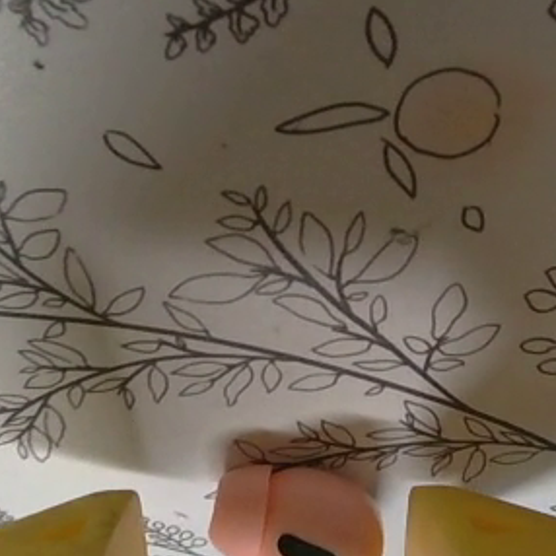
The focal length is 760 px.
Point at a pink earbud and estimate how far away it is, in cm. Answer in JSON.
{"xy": [302, 525], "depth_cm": 9.0}
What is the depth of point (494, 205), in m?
0.071
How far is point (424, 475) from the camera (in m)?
0.098
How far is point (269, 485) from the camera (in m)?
0.095
